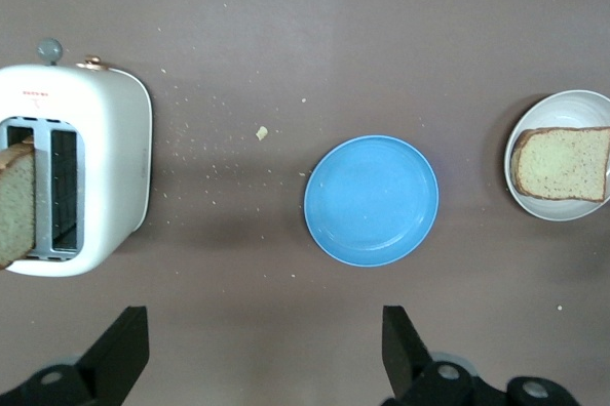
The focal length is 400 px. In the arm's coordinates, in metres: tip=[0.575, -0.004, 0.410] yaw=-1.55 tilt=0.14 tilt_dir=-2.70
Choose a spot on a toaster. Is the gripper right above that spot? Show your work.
Toaster: pixel (84, 113)
Spot straight below the gripper: (267, 144)
Gap right in the image ~ -0.178 m
Gap up in the image ~ 0.065 m
Image right, in the arm's axes = (cos(yaw), sin(yaw)) = (cos(-1.55), sin(-1.55)) = (0.021, -1.000)
Image up, in the arm's axes = (-sin(yaw), cos(yaw)) = (1.000, 0.021)
Move = gap right * image right + gap up * image up = -0.178 * (0.021, -1.000) + 0.065 * (1.000, 0.021) = (0.061, 0.179) m
New position = tip + move = (0.575, -0.004) + (0.061, 0.179) = (0.636, 0.175) m
Distance to move = sqrt(0.061**2 + 0.179**2) = 0.189 m
Lined up (within 0.02 m)? 0.189 >= 0.02, so no
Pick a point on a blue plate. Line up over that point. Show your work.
Blue plate: pixel (372, 196)
Spot straight below the gripper: (267, 144)
Gap right in the image ~ 0.153 m
Gap up in the image ~ -0.082 m
Image right, in the arm's axes = (cos(yaw), sin(yaw)) = (cos(-1.55), sin(-1.55)) = (0.021, -1.000)
Image up, in the arm's axes = (-sin(yaw), cos(yaw)) = (1.000, 0.021)
Move = gap right * image right + gap up * image up = 0.153 * (0.021, -1.000) + (-0.082) * (1.000, 0.021) = (-0.079, -0.155) m
New position = tip + move = (0.575, -0.004) + (-0.079, -0.155) = (0.496, -0.159) m
Distance to move = sqrt((-0.079)**2 + (-0.155)**2) = 0.174 m
Lined up to begin with (within 0.02 m)? 0.174 >= 0.02, so no
